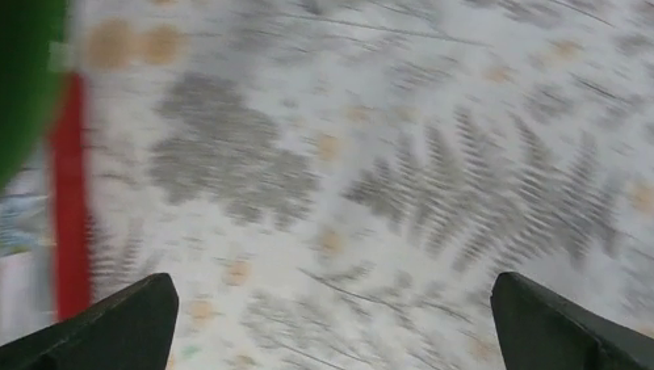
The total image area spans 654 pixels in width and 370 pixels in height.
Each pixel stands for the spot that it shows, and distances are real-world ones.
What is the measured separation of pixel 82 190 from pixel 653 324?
1.182 feet

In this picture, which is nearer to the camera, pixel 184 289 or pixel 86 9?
pixel 184 289

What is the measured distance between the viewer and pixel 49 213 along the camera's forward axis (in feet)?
1.15

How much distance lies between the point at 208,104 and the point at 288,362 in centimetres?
17.6

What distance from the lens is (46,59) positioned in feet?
0.67

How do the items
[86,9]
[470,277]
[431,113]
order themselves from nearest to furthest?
[470,277] → [431,113] → [86,9]

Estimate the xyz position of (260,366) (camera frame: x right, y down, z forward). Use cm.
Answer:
(-4.1, 11.2, 34.4)

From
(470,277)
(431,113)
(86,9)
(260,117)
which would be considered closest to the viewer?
(470,277)

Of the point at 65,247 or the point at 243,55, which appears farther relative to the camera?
the point at 243,55

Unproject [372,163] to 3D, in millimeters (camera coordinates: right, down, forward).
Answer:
(28, -13, 350)

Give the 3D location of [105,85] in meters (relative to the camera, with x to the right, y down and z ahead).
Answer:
(-0.156, -0.069, 0.405)

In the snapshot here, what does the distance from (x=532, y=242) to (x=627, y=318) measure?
0.06 metres

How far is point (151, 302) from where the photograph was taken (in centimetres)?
13.0

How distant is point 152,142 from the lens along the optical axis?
388mm

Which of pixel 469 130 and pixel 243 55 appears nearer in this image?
pixel 469 130

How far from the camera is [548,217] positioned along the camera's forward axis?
0.32 m

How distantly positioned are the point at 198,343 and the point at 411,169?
17.2 cm

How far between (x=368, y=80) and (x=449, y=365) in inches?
7.04

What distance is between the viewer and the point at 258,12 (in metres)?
0.39

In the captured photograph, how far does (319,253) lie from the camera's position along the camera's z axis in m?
0.35

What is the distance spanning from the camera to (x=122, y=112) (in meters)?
0.40

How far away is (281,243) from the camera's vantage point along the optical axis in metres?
0.35

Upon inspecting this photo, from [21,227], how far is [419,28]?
27.7 centimetres
